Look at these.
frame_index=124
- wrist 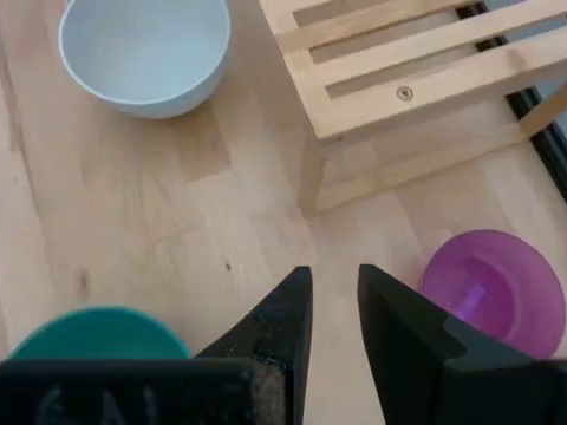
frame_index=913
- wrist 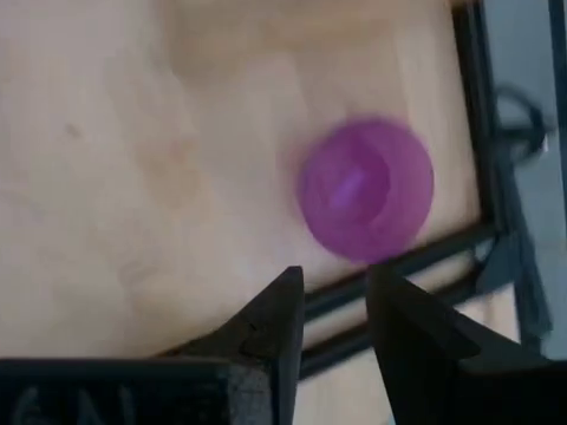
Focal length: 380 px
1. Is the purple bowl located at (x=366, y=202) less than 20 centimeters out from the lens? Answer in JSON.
{"estimate": false}
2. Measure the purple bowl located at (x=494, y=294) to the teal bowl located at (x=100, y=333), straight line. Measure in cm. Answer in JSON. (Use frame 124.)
{"estimate_cm": 34.9}
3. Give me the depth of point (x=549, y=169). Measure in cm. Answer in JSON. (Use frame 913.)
{"estimate_cm": 146.3}
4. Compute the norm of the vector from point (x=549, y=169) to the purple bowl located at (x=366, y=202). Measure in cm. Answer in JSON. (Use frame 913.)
{"estimate_cm": 148.9}
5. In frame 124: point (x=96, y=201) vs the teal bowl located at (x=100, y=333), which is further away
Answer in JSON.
{"estimate": "point (x=96, y=201)"}
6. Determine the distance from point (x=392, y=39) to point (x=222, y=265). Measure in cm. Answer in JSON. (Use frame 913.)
{"estimate_cm": 24.3}
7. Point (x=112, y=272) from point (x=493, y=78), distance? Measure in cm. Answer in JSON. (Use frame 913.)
{"estimate_cm": 37.7}
